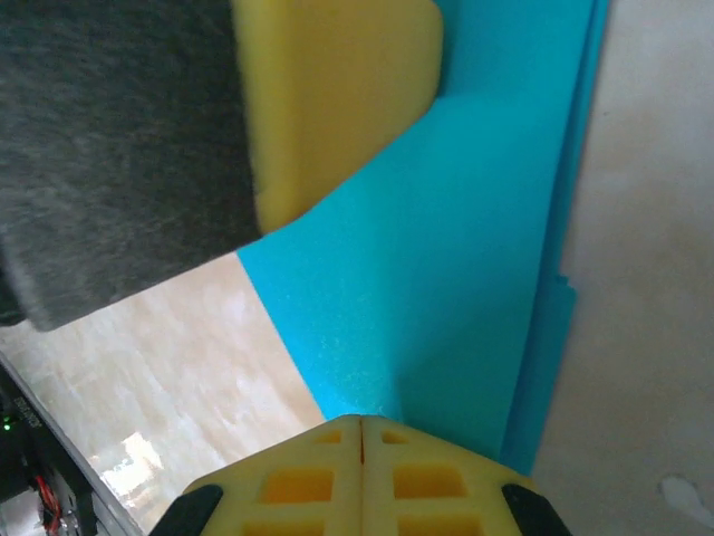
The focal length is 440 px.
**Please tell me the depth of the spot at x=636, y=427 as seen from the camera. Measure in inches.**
Close to 2.7 inches.

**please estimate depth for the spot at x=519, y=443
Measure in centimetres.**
8.1 centimetres or so.

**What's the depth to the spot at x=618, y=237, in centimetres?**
The spot at x=618, y=237 sits about 6.3 centimetres away.

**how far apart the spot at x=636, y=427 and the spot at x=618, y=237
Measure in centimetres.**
They're about 3.0 centimetres apart.

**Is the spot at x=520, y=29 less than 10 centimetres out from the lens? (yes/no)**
yes

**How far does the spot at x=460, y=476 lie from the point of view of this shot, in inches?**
Close to 2.7 inches.

